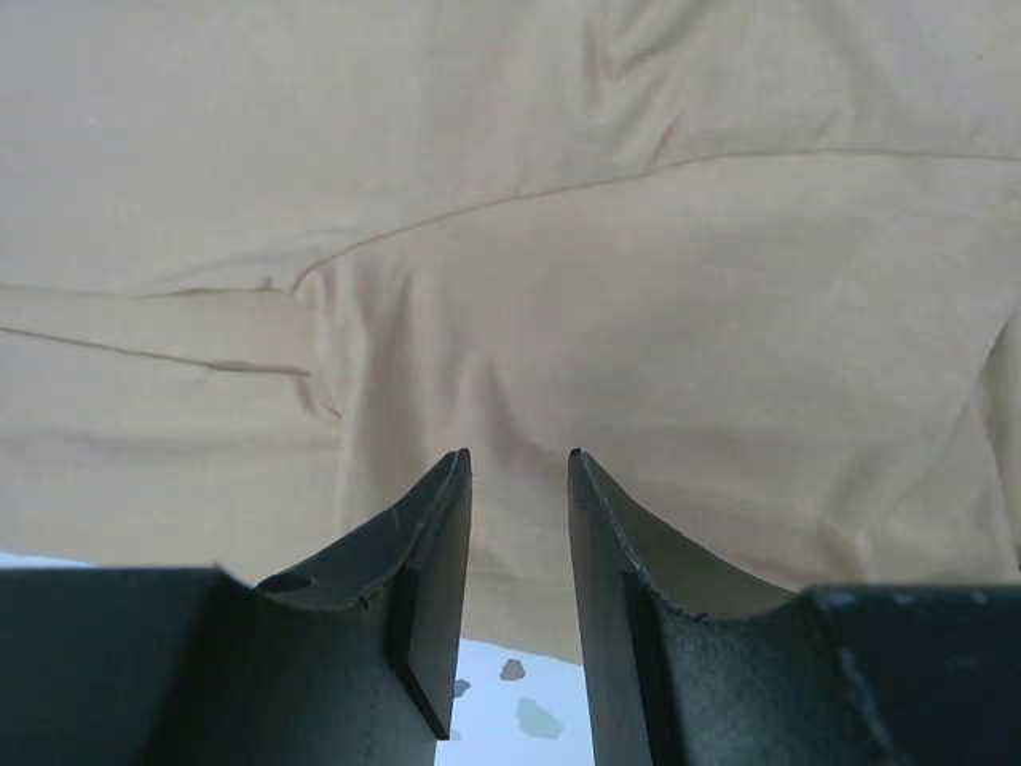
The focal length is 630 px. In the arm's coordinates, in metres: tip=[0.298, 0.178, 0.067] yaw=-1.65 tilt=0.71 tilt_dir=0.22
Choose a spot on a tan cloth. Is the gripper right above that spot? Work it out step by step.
Tan cloth: at (324, 246)
Where the gripper would land: (562, 413)
Gap right in the picture ≈ -0.080 m
Gap up in the picture ≈ 0.053 m
Picture right, in the arm's axes = (cos(yaw), sin(yaw)) = (cos(-1.65), sin(-1.65)) = (-0.079, -0.997)
Picture up, in the arm's axes = (-sin(yaw), cos(yaw)) = (0.997, -0.079)
Move = gap right * picture right + gap up * picture up = -0.080 * (-0.079, -0.997) + 0.053 * (0.997, -0.079) = (0.059, 0.076) m
Target = tip + move = (0.298, 0.178) + (0.059, 0.076) = (0.357, 0.254) m
Distance to move = sqrt(0.059^2 + 0.076^2) = 0.096 m
Lined up (within 0.02 m)? 0.096 >= 0.02, so no
